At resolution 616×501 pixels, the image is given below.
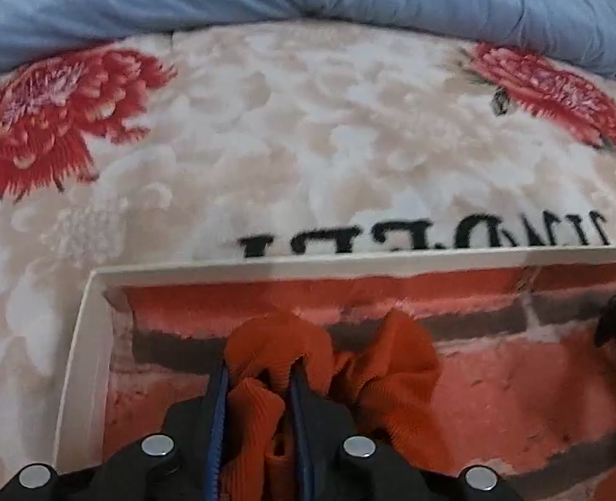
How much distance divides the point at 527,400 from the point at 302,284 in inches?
4.67

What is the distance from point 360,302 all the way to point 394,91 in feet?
0.745

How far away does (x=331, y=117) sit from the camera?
11.26 inches

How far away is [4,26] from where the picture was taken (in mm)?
316

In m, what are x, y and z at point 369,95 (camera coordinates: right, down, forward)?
(0.053, -0.128, 0.314)

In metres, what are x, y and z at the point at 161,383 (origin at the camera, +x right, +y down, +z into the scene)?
(-0.058, 0.054, 0.148)

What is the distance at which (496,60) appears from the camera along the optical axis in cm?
42.6

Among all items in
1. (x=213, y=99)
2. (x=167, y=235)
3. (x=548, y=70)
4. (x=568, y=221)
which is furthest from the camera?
(x=548, y=70)

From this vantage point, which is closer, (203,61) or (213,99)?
(213,99)

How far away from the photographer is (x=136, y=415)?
0.453 ft

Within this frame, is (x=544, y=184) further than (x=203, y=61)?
No

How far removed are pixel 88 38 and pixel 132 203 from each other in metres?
0.306

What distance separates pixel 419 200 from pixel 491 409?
0.414ft

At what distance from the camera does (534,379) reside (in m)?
0.163

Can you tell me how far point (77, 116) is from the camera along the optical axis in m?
0.279

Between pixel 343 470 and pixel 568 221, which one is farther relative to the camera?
pixel 568 221

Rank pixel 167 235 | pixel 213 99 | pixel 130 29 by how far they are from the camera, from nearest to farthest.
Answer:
pixel 167 235, pixel 213 99, pixel 130 29

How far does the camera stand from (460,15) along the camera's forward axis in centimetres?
42.2

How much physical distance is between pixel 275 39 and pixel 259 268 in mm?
323

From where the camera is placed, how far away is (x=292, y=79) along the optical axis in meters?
0.323

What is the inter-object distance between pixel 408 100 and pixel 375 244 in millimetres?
170

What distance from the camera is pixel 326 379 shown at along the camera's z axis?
0.383 ft

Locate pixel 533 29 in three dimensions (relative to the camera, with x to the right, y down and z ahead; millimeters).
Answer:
(326, -308, 433)
